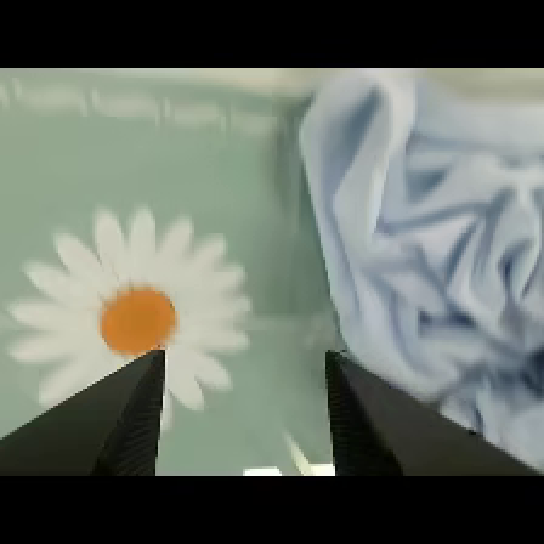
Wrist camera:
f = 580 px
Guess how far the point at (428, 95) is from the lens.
34.1 cm
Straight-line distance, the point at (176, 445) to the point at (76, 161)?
15.4 cm
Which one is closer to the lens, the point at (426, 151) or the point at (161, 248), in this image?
the point at (161, 248)
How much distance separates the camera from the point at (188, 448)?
31.1 cm
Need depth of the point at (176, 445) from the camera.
30.9 cm
